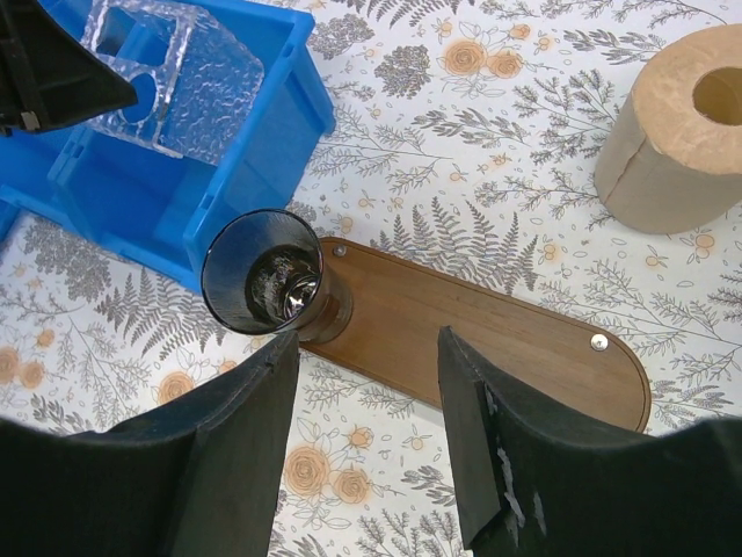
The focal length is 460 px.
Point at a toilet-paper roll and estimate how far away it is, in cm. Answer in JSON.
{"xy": [668, 173], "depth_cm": 28.8}
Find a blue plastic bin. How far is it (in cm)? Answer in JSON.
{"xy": [153, 208], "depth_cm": 46.3}
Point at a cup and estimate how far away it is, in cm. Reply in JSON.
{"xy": [269, 281], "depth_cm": 34.5}
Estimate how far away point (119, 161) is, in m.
0.410
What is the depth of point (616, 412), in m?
0.318
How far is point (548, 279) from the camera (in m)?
0.377
